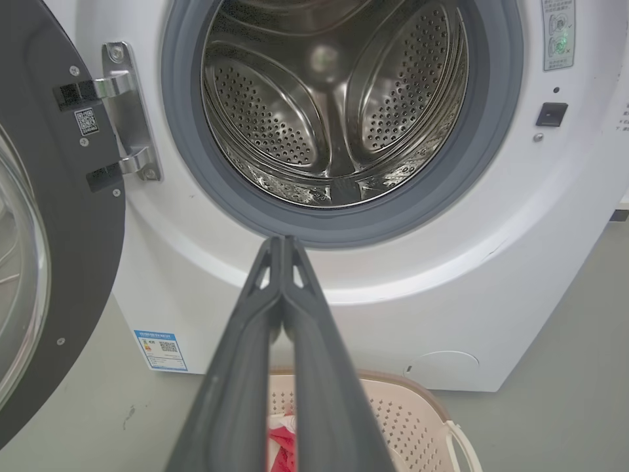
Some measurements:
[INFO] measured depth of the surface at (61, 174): 0.251 meters.
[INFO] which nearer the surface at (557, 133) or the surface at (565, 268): The surface at (557, 133).
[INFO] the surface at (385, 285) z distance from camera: 0.447 meters.
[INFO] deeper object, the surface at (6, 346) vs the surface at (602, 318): The surface at (602, 318).
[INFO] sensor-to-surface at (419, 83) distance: 0.679 meters.
